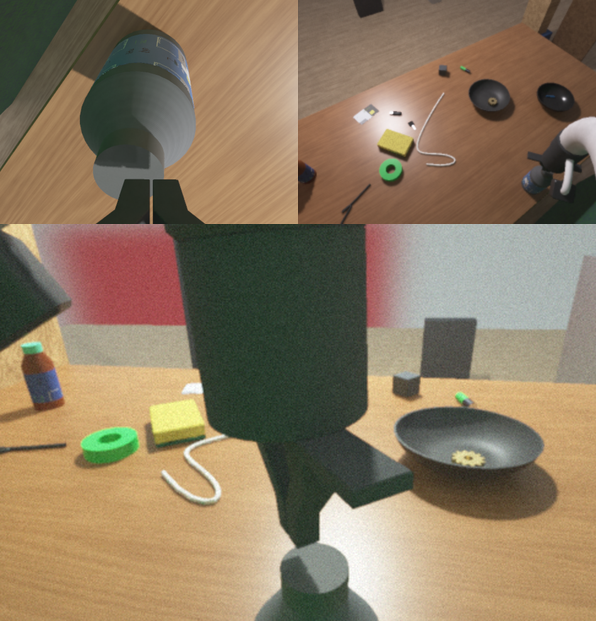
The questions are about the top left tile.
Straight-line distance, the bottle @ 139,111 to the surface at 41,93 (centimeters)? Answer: 104.5 centimeters
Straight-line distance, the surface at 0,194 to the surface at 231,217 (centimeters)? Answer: 23.7 centimeters
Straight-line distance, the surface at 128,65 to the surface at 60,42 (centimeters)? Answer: 92.9 centimeters
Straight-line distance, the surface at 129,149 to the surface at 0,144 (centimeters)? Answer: 125.4 centimeters
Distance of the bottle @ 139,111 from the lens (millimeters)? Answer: 141 millimeters
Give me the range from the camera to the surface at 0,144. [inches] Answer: 48.3 inches
